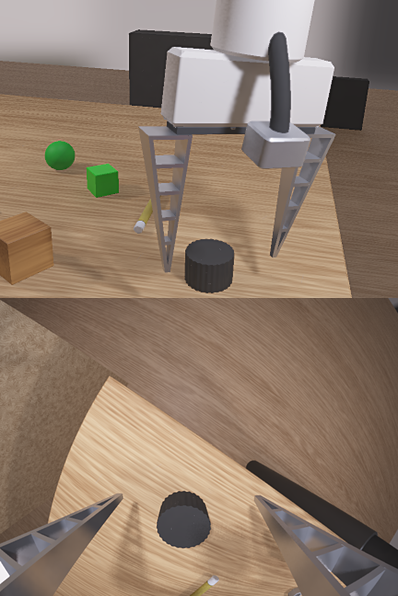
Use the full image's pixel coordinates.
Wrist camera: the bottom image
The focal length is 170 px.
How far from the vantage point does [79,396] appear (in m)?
0.491

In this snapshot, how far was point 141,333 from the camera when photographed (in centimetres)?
79.5

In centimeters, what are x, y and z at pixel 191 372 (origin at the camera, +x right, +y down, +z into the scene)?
(-4.1, -39.2, 85.7)

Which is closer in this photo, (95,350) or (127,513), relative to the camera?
(127,513)

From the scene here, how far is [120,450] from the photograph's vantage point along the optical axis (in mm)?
152

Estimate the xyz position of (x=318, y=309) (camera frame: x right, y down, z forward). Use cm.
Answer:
(97.4, -112.5, 84.0)

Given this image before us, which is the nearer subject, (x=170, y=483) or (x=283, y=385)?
(x=170, y=483)

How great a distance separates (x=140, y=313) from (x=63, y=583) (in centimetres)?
120.1

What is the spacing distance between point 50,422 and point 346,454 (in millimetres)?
1777

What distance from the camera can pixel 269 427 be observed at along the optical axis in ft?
3.077

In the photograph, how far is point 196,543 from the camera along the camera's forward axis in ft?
0.457

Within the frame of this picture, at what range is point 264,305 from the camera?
2.688 feet

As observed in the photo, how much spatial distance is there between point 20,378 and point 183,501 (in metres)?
0.428

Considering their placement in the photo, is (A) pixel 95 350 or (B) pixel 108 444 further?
(A) pixel 95 350

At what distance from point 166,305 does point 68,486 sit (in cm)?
108.9

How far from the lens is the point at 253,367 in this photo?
87.9 cm

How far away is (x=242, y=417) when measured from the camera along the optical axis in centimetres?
91.5
